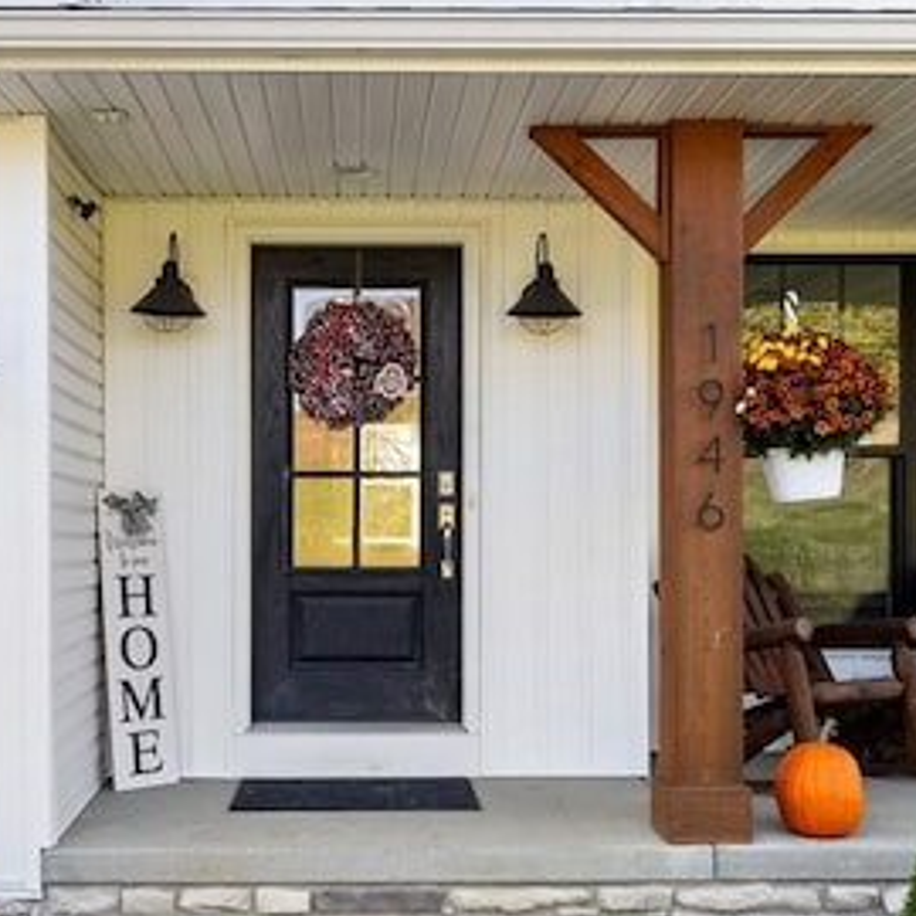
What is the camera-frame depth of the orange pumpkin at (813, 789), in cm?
409.0
